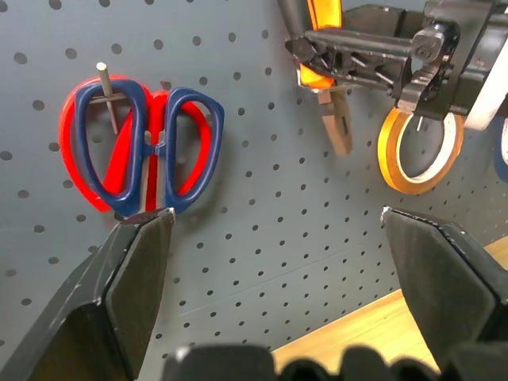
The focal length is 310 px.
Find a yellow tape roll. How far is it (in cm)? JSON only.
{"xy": [422, 182], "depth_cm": 31.8}
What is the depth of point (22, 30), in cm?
16.4
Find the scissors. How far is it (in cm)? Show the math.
Position in the image: (131, 151)
Edges: (124, 215), (148, 89)
Size in pixels = √((148 − 124)² + (215 − 89)²) = 128 px
Real size ≈ 7.7 cm
Distance from the camera = focal length × real size / size in pixels = 310 × 7.7 / 128 = 18.6 cm
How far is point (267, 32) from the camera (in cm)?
21.3
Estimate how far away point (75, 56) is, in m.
0.176
